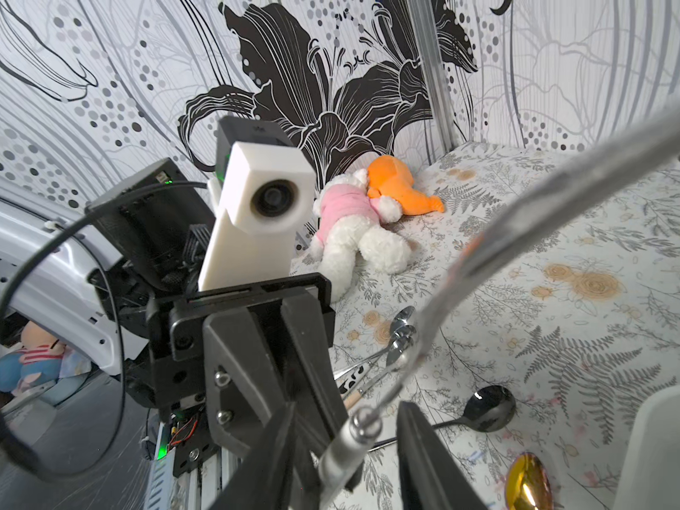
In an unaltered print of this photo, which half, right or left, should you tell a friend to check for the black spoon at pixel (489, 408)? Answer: right
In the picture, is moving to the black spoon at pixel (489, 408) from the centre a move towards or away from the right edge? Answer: towards
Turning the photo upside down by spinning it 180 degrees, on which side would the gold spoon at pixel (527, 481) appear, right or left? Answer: left
